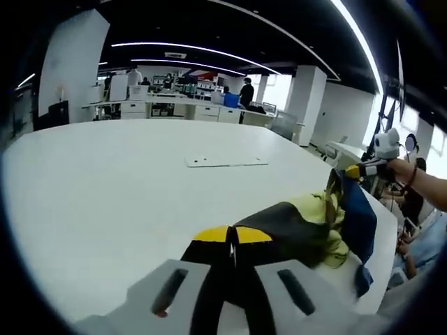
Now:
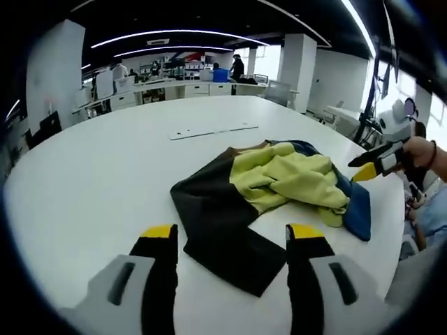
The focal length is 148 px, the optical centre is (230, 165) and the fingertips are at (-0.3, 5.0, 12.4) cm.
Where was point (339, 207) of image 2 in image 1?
[339, 251]
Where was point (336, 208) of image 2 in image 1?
[339, 253]
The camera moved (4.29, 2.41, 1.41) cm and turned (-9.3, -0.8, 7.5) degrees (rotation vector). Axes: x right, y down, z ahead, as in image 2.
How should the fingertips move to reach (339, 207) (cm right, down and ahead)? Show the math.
In image 1: (339, 251)
Lens distortion: too large to triangulate
Depth ~ 17.0 cm
Right of the camera ~ 16.2 cm
Down from the camera ~ 6.3 cm
Offset = (right, down, depth) - fingertips = (16.2, 6.3, 17.0) - (-0.3, 5.0, 12.4) = (16.5, 1.3, 4.6) cm
Is that point where the fingertips would close? no
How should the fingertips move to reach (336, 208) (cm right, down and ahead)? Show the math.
In image 1: (339, 253)
Lens distortion: too large to triangulate
Depth ~ 17.2 cm
Right of the camera ~ 15.9 cm
Down from the camera ~ 6.5 cm
Offset = (right, down, depth) - fingertips = (15.9, 6.5, 17.2) - (-0.3, 5.0, 12.4) = (16.2, 1.5, 4.8) cm
Is that point where the fingertips would close? no
